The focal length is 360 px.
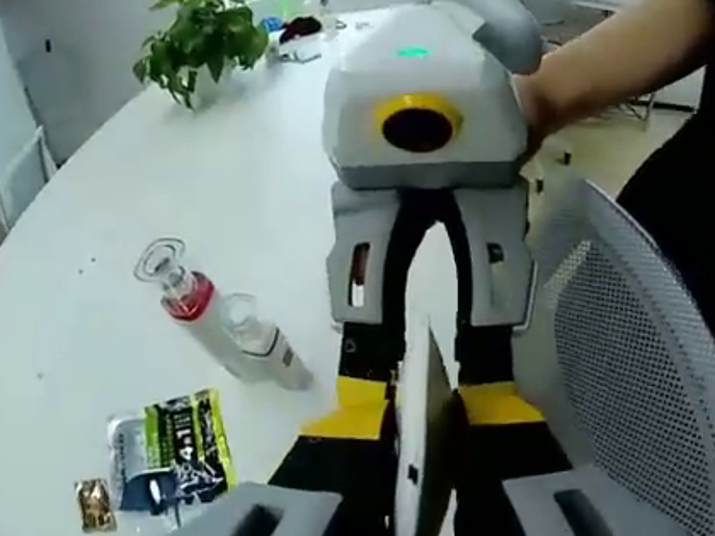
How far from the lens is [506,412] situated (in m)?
0.092

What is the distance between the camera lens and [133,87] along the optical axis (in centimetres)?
221.3

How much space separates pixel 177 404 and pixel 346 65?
0.366 metres

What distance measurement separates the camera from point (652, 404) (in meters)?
0.166

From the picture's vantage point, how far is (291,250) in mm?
451

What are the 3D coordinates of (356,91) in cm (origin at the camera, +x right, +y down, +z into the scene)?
(-0.1, -5.4, 10.2)

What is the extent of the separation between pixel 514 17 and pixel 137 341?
487 mm

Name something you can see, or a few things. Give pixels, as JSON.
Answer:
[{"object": "forearm", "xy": [612, 77]}]

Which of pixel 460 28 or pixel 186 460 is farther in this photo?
pixel 186 460

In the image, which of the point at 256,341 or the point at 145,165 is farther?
the point at 145,165

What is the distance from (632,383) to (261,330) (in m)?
0.270

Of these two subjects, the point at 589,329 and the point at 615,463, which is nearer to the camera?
the point at 615,463

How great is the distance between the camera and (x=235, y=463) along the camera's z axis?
0.288 m

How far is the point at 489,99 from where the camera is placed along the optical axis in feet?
0.324

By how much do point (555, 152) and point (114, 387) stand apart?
2.082 m

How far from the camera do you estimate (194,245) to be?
0.490 meters

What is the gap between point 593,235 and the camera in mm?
229

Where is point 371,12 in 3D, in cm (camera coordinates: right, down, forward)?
(3.8, -123.3, 143.3)
